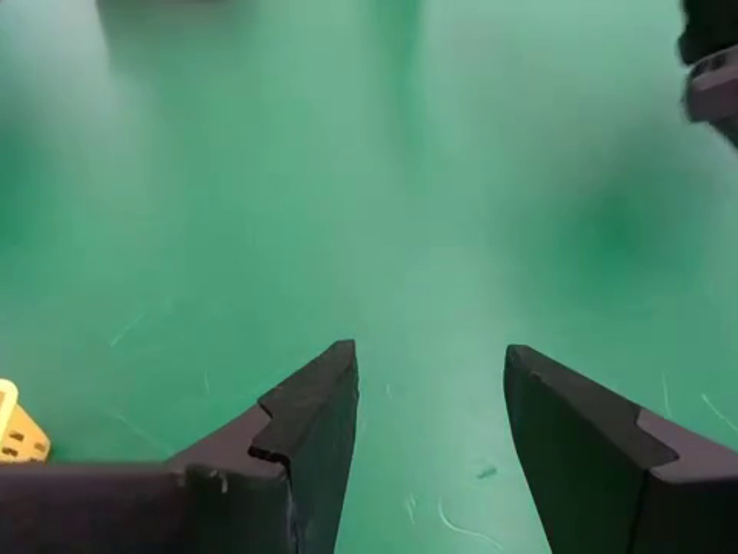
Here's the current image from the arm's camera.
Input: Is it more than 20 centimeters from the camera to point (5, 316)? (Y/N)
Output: Y
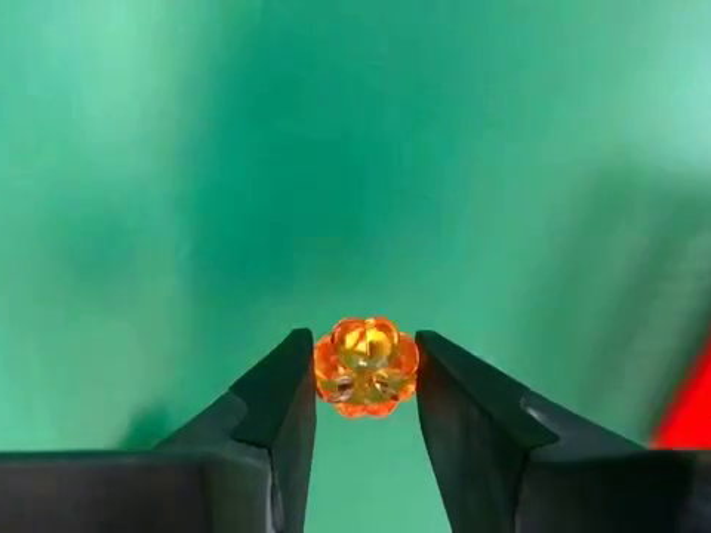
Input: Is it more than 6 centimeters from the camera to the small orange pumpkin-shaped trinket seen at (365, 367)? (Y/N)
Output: Y
